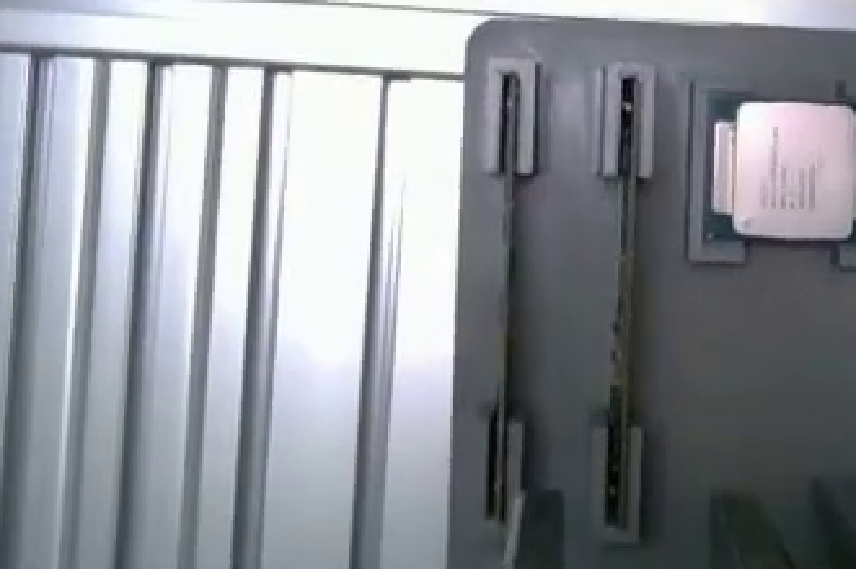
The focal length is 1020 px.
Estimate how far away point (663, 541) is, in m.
0.326
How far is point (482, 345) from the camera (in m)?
0.328
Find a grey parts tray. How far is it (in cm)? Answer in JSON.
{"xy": [795, 365], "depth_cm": 32.7}
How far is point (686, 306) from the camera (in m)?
0.328
